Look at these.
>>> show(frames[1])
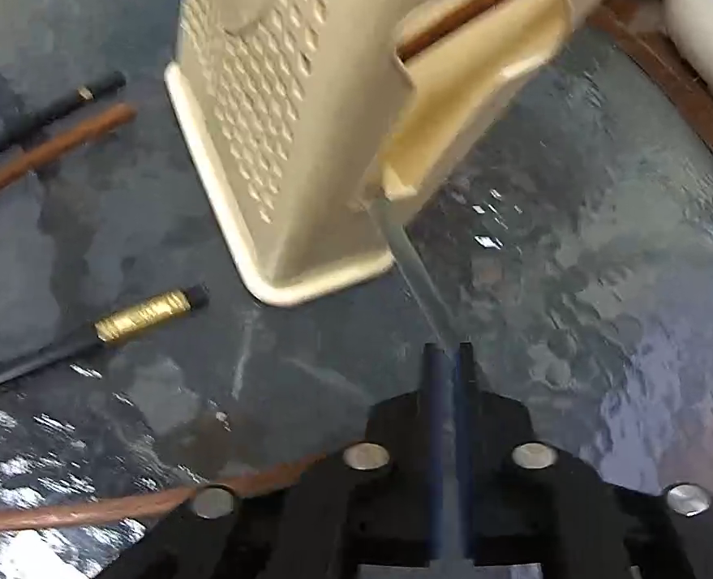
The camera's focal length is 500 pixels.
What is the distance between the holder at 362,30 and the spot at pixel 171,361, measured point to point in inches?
Approximately 4.9 inches.
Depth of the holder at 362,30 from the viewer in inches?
3.3 inches from the camera.
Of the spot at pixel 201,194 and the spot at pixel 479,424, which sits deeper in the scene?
The spot at pixel 201,194 is further away.
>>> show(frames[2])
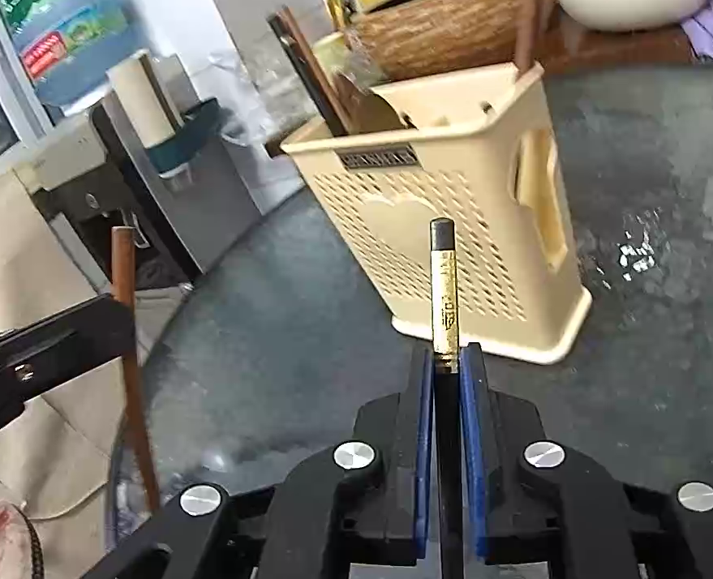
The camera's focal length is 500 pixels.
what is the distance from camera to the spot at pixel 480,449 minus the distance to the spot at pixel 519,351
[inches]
Around -7.9 inches, I think.
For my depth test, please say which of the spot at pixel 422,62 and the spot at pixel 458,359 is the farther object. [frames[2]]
Farther: the spot at pixel 422,62
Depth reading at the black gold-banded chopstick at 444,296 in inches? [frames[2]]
I'd say 4.9 inches.
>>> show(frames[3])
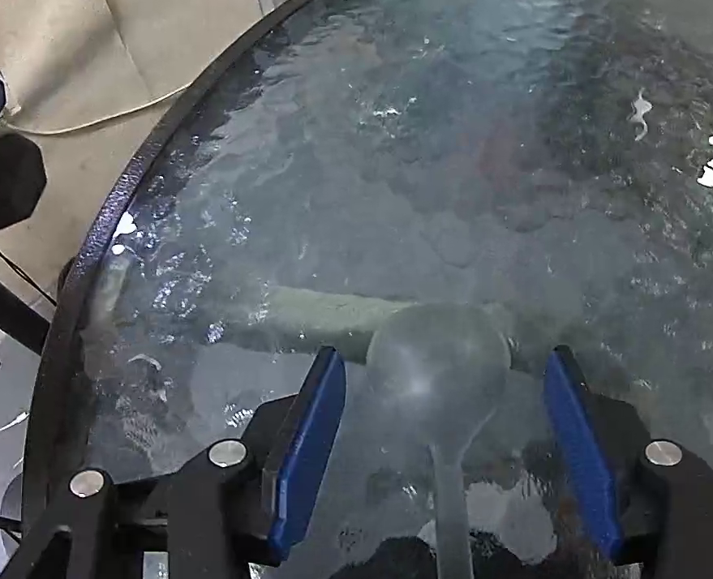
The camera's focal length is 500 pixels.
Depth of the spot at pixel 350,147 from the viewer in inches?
Estimated at 7.0 inches.
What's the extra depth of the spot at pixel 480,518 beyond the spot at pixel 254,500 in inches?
By about 1.4 inches.
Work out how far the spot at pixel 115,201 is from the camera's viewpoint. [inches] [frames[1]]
7.1 inches, roughly.
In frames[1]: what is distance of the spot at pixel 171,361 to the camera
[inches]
Estimated at 6.3 inches.
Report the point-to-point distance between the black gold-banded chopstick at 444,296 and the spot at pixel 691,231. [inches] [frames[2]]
10.6 inches
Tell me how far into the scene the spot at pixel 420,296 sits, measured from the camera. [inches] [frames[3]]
Maybe 5.7 inches.
